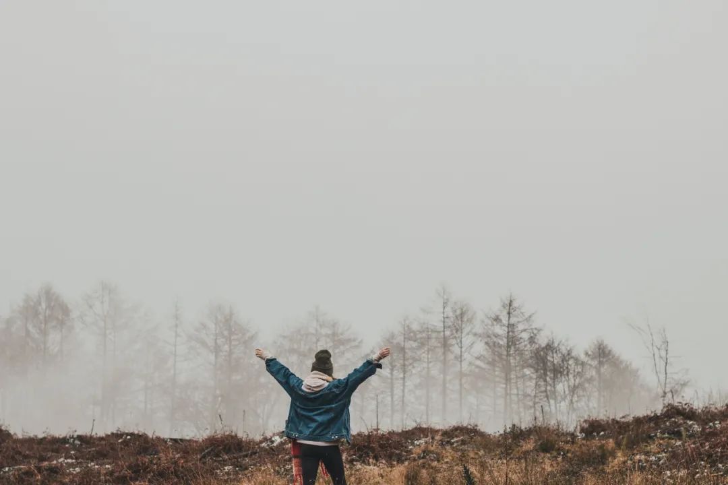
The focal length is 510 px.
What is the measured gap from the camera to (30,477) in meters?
10.5

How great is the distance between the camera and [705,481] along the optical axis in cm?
599

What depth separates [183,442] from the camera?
13758 mm

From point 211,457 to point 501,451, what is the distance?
6630 millimetres

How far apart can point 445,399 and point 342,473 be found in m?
37.8

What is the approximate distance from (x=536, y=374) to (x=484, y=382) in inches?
321

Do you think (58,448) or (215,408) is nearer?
(58,448)

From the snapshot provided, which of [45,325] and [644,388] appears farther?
[644,388]

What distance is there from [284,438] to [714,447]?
33.5 feet

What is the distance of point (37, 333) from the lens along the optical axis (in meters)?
45.7

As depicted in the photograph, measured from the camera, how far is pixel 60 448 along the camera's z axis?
46.6 ft

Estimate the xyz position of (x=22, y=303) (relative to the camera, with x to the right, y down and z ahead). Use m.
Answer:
(-31.52, 5.63, 47.53)

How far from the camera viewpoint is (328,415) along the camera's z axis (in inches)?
250

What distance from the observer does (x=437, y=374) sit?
146 feet

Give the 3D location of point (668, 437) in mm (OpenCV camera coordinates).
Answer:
(6498, 4167, 10992)

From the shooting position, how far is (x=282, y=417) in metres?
47.6

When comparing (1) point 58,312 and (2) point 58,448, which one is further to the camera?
(1) point 58,312

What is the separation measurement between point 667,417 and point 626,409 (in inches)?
1623

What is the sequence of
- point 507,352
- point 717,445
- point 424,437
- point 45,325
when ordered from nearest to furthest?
point 717,445 < point 424,437 < point 507,352 < point 45,325

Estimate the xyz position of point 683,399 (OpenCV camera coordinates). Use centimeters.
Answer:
(955, 470, 1537)

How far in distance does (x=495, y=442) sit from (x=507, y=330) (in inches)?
998

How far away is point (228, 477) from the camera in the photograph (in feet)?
31.6

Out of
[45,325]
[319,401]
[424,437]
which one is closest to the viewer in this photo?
[319,401]
